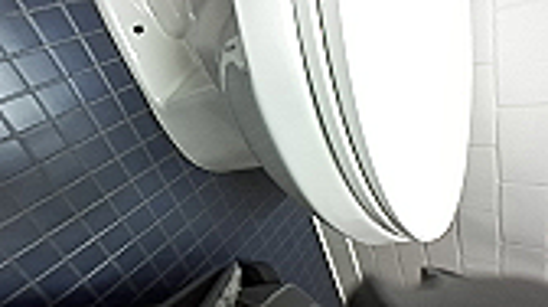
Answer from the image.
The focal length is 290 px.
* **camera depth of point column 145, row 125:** 23 inches
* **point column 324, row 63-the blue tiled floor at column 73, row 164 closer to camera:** Point column 324, row 63
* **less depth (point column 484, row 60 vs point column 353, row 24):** Point column 353, row 24
